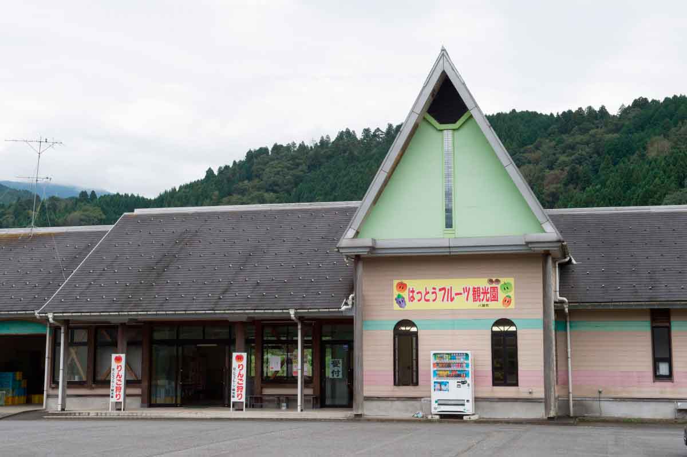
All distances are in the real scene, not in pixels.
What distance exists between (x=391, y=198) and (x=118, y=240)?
10.4 m

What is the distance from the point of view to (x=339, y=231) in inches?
1023

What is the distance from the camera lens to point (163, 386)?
25250 mm

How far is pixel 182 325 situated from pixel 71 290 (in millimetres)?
3415

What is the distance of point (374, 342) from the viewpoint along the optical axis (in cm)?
2169

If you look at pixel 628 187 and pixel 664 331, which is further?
pixel 628 187

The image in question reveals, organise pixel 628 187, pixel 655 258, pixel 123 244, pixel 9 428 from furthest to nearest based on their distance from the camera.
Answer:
pixel 628 187 → pixel 123 244 → pixel 655 258 → pixel 9 428

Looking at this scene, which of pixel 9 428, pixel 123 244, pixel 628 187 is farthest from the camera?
pixel 628 187

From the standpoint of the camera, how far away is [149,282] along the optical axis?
24844mm

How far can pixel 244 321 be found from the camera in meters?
23.6

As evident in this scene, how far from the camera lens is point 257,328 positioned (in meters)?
24.4

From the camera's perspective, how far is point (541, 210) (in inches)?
808

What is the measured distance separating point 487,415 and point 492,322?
89.9 inches

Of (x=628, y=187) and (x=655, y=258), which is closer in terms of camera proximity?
(x=655, y=258)

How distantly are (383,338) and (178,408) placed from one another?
7.06 m

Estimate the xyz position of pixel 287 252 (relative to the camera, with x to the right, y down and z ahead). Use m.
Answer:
(-1.68, 0.72, 25.25)

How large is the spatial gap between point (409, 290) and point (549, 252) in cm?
365

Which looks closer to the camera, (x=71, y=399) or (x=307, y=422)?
(x=307, y=422)

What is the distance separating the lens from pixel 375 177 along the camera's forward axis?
2194cm

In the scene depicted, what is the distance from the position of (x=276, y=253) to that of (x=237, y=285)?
6.18ft

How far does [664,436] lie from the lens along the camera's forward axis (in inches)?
658

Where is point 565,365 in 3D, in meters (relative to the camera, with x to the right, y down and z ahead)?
(5.79, 3.57, 22.06)

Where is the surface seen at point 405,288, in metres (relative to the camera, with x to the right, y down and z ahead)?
(1.59, 1.55, 21.70)
